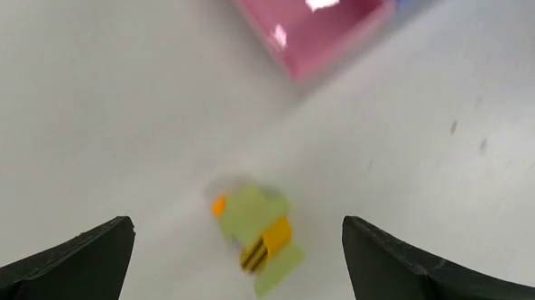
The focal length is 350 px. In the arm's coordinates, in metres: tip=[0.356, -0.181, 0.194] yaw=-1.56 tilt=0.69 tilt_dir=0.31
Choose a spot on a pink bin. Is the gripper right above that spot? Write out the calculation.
Pink bin: at (309, 11)
Going straight down, the gripper lands at: (290, 156)
Gap right in the image ≈ 0.015 m
Gap up in the image ≈ 0.121 m
Image right, in the arm's axes = (cos(yaw), sin(yaw)) = (cos(-1.56), sin(-1.56)) = (0.011, -1.000)
Image up, in the arm's axes = (-sin(yaw), cos(yaw)) = (1.000, 0.011)
Move = gap right × image right + gap up × image up = 0.015 × (0.011, -1.000) + 0.121 × (1.000, 0.011) = (0.121, -0.014) m
Target = tip + move = (0.356, -0.181) + (0.121, -0.014) = (0.477, -0.195) m
Distance to move = √(0.121² + (-0.014)²) = 0.122 m
Lined up (within 0.02 m)? 0.122 ≥ 0.02, so no
